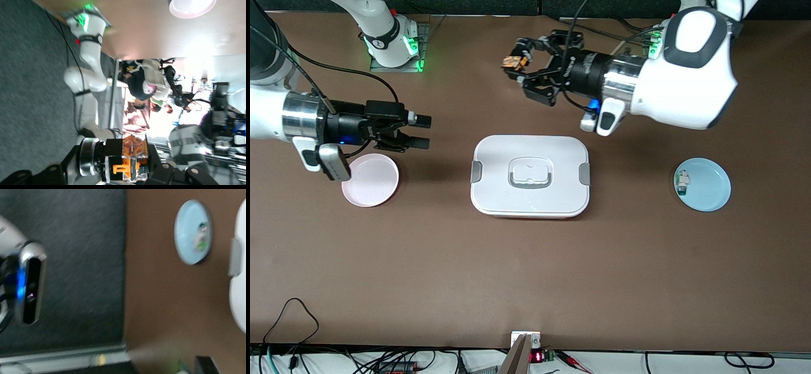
1. In terms of distance from the camera, does the spot at pixel (45, 243) exceed the spot at pixel (189, 338)?
Yes
2. In terms of distance from the camera, does the spot at pixel (173, 297) exceed the spot at pixel (61, 284)?
No
3. In terms of distance from the camera, does the spot at pixel (156, 206) exceed the spot at pixel (65, 317)?
No
4. Need depth of the spot at pixel (73, 345) from the camera. Measure in centimeters.
175
5. What is the distance between the spot at pixel (61, 284) and the spot at pixel (156, 206), measured point to point? Measure in centimeters.
66
6. Please estimate how far the spot at pixel (189, 338) lies from the spot at pixel (65, 317). Measure in centimeters.
80
